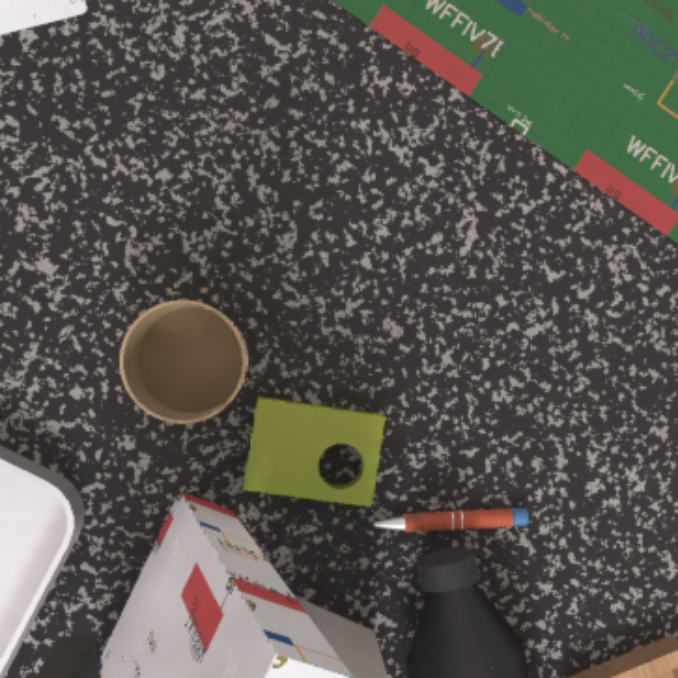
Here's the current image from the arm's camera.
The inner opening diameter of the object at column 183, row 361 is 5.5 cm.
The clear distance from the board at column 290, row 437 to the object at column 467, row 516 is 0.9 cm.
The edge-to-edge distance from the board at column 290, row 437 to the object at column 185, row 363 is 1.0 cm.
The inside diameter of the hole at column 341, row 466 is 2.3 cm.
